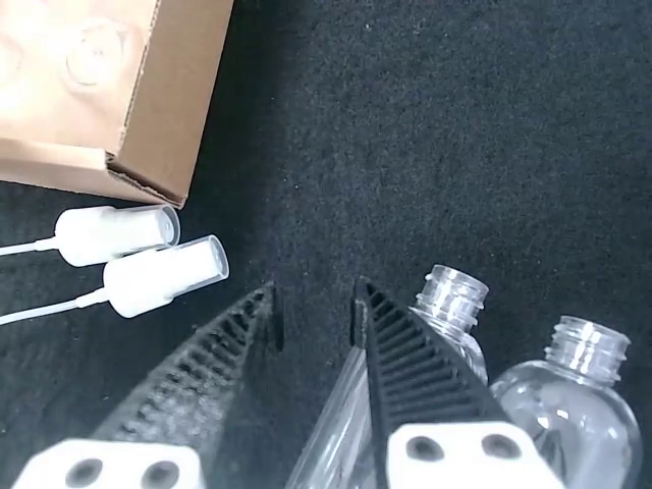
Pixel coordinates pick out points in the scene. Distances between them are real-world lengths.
I'd like to know the distance between point (338, 48) and point (497, 59). -> 76 mm.
depth of point (565, 40) -> 211 mm.
Tell me how far into the scene point (424, 112) sits, measured from the camera. -> 218 mm.
Find the depth of point (205, 92). -> 227 mm.
